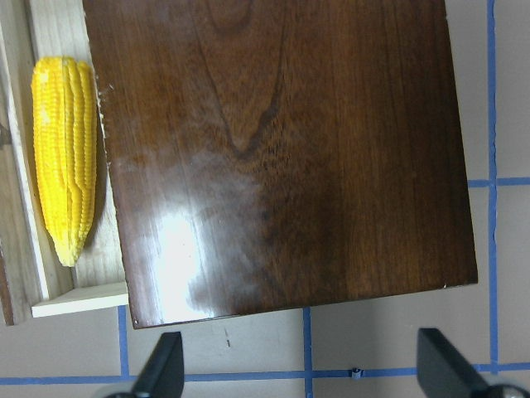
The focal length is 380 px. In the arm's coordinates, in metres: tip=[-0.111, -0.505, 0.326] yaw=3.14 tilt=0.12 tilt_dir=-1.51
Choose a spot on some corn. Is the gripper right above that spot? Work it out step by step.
Corn: pixel (63, 82)
Going straight down, the gripper lands at: (287, 279)
Gap right in the picture: about -0.188 m
Gap up in the picture: about 0.164 m
Picture right, in the arm's axes = (cos(yaw), sin(yaw)) = (cos(3.14), sin(3.14)) = (-1.000, 0.002)
Picture up, in the arm's axes = (-sin(yaw), cos(yaw)) = (-0.002, -1.000)
Move = gap right * picture right + gap up * picture up = -0.188 * (-1.000, 0.002) + 0.164 * (-0.002, -1.000) = (0.188, -0.164) m
New position = tip + move = (-0.111, -0.505) + (0.188, -0.164) = (0.077, -0.669) m
Distance to move = sqrt(0.188^2 + (-0.164)^2) = 0.249 m
Lined up (within 0.02 m)? 0.249 >= 0.02, so no
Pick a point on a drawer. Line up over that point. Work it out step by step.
Drawer: pixel (39, 288)
Going straight down, the gripper lands at: (287, 279)
Gap right in the picture: about -0.220 m
Gap up in the picture: about -0.015 m
Picture right, in the arm's axes = (cos(yaw), sin(yaw)) = (cos(3.14), sin(3.14)) = (-1.000, 0.002)
Picture up, in the arm's axes = (-sin(yaw), cos(yaw)) = (-0.002, -1.000)
Move = gap right * picture right + gap up * picture up = -0.220 * (-1.000, 0.002) + (-0.015) * (-0.002, -1.000) = (0.220, 0.015) m
New position = tip + move = (-0.111, -0.505) + (0.220, 0.015) = (0.109, -0.490) m
Distance to move = sqrt(0.220^2 + 0.015^2) = 0.221 m
Lined up already (within 0.02 m)? 0.221 >= 0.02, so no
